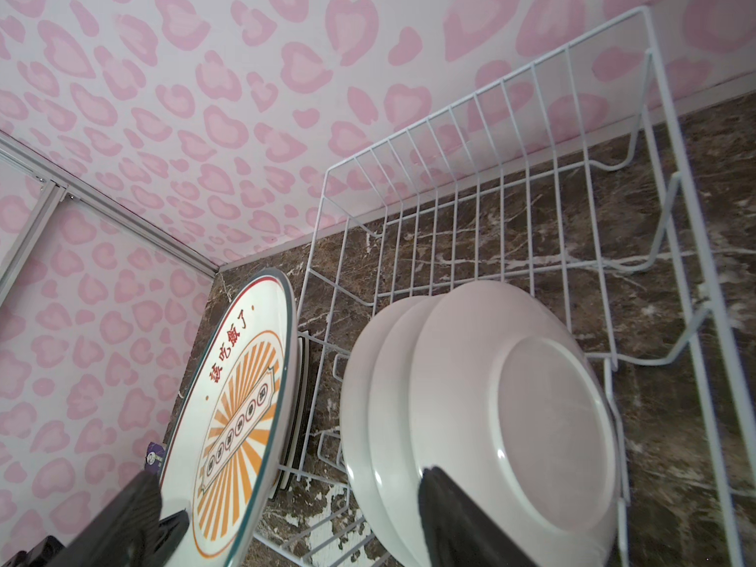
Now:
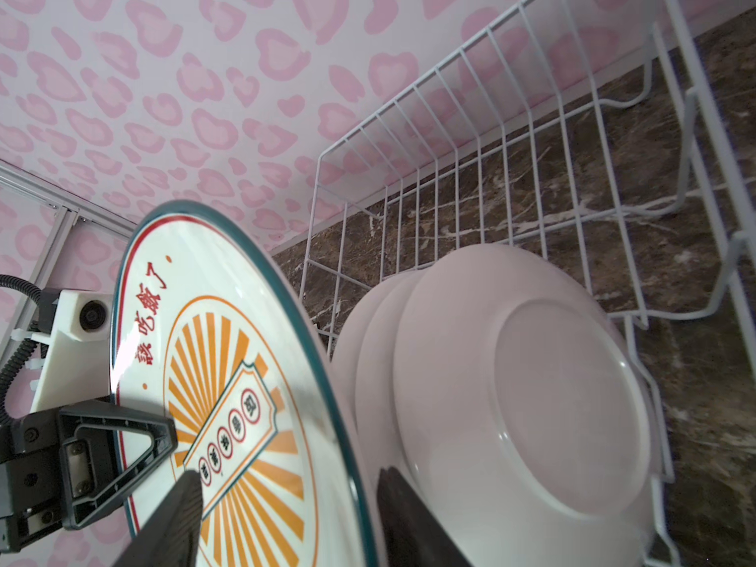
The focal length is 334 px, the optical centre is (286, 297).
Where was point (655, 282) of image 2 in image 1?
[624, 329]
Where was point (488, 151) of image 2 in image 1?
[486, 190]
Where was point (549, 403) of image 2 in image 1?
[540, 431]
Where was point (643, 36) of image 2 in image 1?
[631, 108]
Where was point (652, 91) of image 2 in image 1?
[633, 160]
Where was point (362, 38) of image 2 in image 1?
[384, 67]
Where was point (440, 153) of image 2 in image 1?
[440, 183]
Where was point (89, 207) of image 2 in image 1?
[78, 185]
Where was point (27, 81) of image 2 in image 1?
[33, 48]
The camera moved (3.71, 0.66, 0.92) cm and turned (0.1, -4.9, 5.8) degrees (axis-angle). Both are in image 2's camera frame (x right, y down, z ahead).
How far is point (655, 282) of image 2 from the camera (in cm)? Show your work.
In image 1: (624, 329)
Lens distortion: small
With the camera's turn undone = (624, 329) rotated by (-0.1, 4.9, -5.8) degrees = (689, 294)
Parallax in x = 689 - 655 = 34 px
Pixels from centre = 689 - 286 = 403 px
Depth = (focal length × move right - pixels from centre × move ahead) / parallax = (334 × 3.71 - 403 × 0.92) / 34 = (1239.14 - 370.76) / 34 = 868.38 / 34 = 25.5 cm
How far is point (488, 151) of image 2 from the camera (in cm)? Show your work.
In image 1: (486, 190)
Lens distortion: small, but non-square pixels can throw off triangulation
Depth by eye ≈ 40.3 cm
